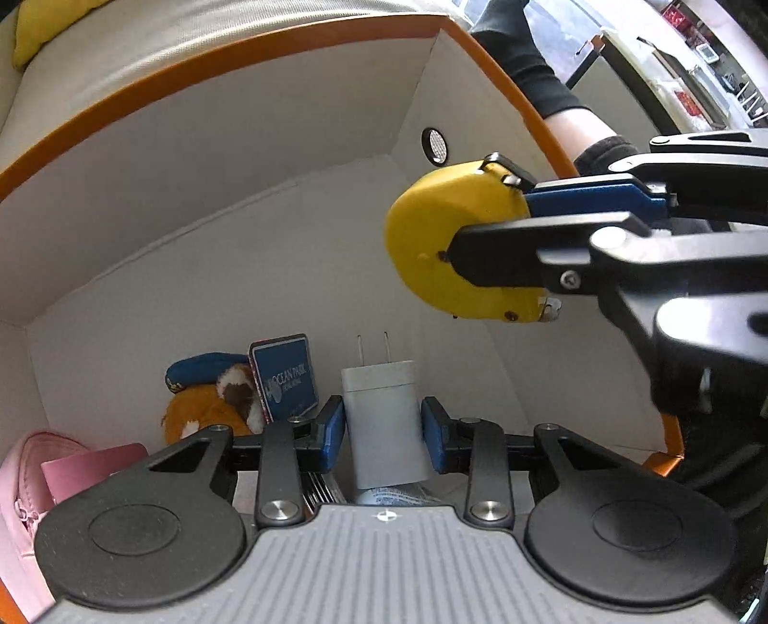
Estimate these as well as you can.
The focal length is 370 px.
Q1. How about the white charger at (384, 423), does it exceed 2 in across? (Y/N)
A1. N

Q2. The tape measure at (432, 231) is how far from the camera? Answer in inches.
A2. 4.3 in

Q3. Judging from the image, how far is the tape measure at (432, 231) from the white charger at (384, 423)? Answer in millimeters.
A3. 71 mm

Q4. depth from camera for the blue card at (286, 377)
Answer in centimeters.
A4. 15.4 cm

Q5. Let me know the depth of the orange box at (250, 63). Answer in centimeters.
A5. 10.6 cm

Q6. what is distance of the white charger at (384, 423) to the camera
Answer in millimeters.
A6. 133 mm

